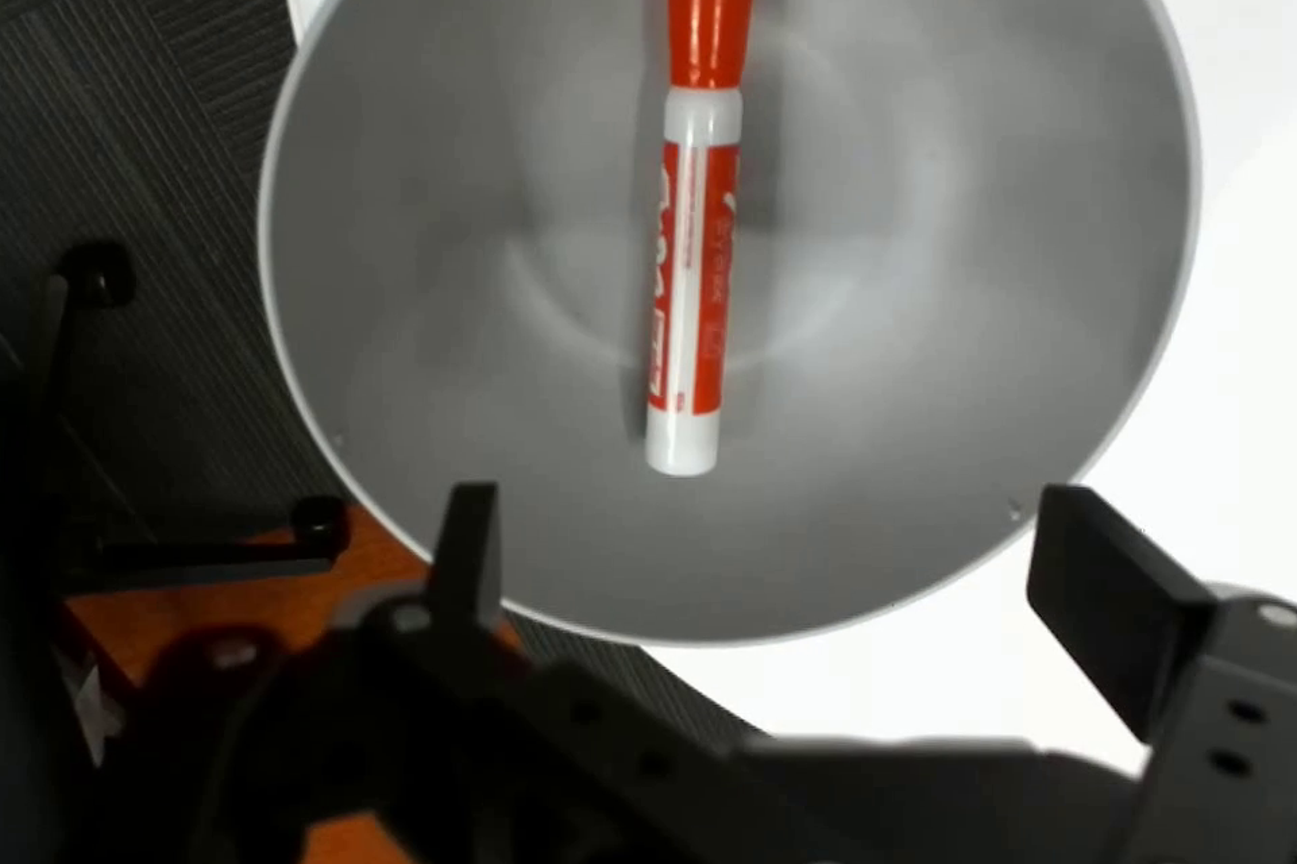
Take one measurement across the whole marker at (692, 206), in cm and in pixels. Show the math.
Physical span ~ 1.8 cm
Edges: (660, 205), (736, 209)
Apparent span = sqrt((736 - 660)**2 + (209 - 205)**2) = 76 px
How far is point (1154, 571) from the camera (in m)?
0.128
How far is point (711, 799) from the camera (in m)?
0.079
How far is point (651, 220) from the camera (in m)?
0.243
